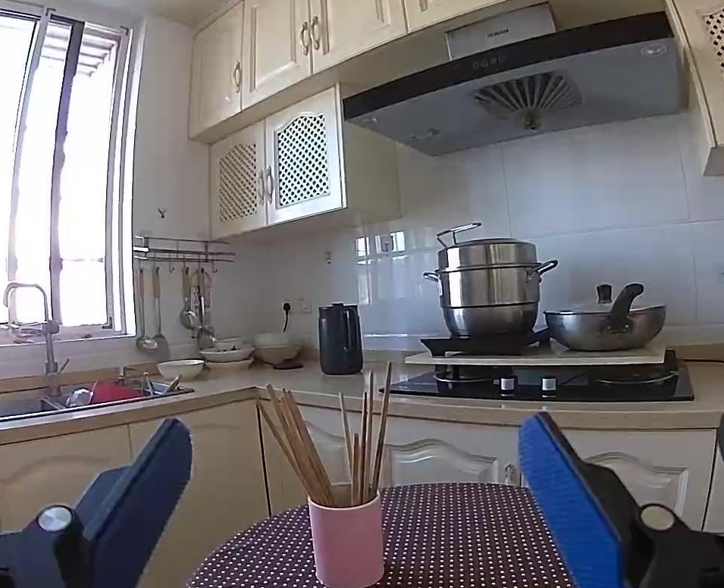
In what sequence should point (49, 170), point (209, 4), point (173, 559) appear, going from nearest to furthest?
point (173, 559) → point (49, 170) → point (209, 4)

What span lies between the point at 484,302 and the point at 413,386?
276 millimetres

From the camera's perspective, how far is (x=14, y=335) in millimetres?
1214

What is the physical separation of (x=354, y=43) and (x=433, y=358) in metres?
0.93

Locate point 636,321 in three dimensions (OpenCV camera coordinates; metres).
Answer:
(0.577, 0.057, 0.861)

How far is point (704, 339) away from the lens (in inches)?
41.59

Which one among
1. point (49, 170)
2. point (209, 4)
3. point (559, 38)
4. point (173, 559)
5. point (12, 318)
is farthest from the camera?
point (209, 4)

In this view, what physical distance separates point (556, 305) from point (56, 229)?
5.612 feet

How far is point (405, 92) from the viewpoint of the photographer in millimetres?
1079

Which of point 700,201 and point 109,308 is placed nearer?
point 700,201

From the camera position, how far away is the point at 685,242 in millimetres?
1086

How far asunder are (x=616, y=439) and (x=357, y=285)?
122.4 centimetres

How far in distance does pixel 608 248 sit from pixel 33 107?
2.02 m

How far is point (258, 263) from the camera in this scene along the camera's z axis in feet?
6.69

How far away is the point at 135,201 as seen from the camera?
159.1cm

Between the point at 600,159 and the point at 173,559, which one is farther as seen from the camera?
the point at 600,159

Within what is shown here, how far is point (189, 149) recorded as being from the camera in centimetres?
178.6

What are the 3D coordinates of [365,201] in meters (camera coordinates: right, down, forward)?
(0.013, -0.302, 1.504)

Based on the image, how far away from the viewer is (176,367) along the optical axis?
1456mm

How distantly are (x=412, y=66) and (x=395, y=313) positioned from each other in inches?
34.31

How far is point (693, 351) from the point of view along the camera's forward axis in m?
1.06

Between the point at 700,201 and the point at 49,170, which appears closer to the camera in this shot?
the point at 700,201

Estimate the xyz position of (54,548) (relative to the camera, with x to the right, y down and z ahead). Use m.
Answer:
(-0.057, 0.048, 0.064)
